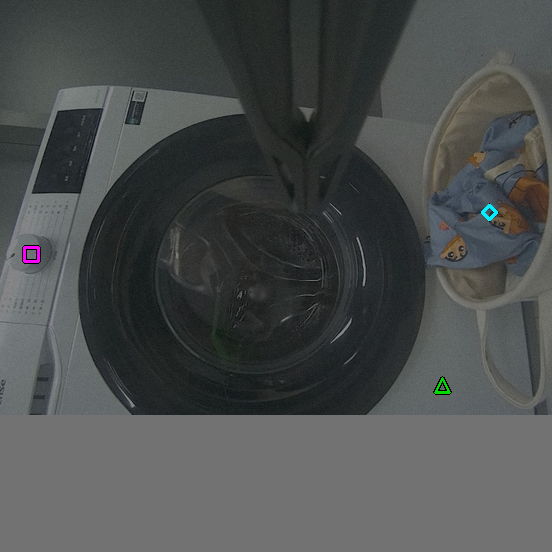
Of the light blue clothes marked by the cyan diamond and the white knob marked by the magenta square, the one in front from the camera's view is the light blue clothes.
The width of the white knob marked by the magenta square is 2.4 inches.
